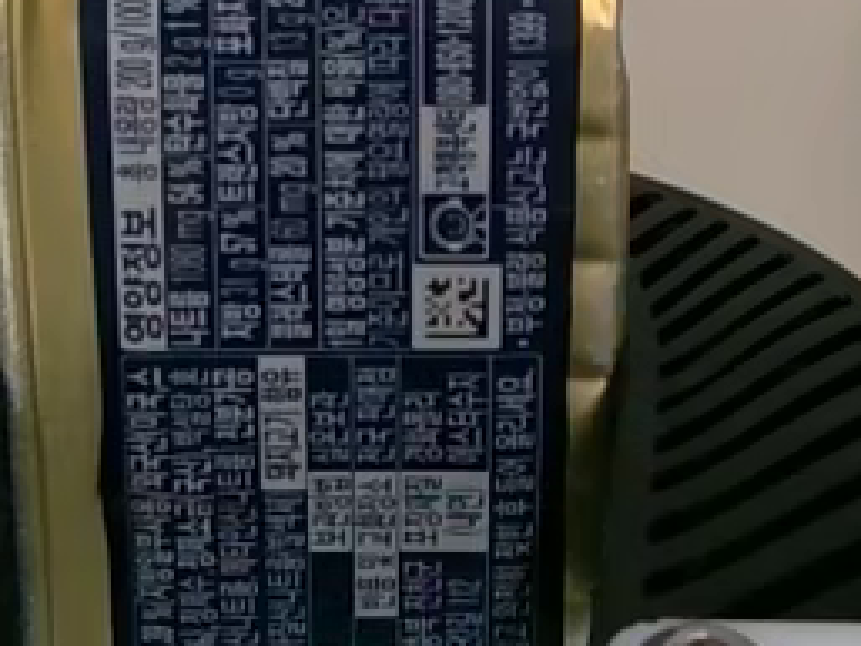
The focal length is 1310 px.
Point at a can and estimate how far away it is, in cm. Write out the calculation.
Location: (306, 95)
Edges: (6, 360), (622, 335)
Size in the image = √((622 − 6)² + (360 − 335)²) = 617 px
Physical size ≈ 4.7 cm
Depth = focal length × physical size / size in the image = 1310 × 4.7 / 617 = 10.0 cm
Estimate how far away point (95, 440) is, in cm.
10.0
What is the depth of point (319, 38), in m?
0.10
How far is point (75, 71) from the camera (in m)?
0.10
